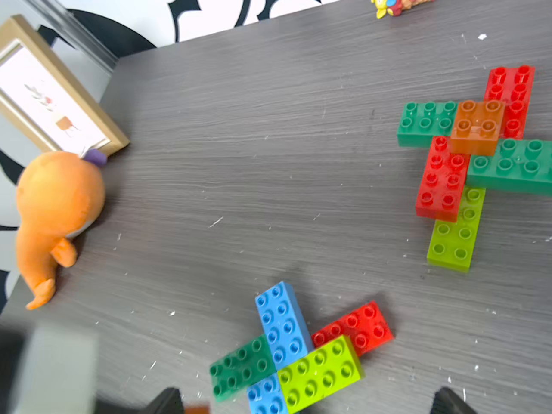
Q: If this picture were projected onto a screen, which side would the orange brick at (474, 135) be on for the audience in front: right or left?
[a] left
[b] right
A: b
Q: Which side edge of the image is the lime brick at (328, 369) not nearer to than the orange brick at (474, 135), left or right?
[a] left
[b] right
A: b
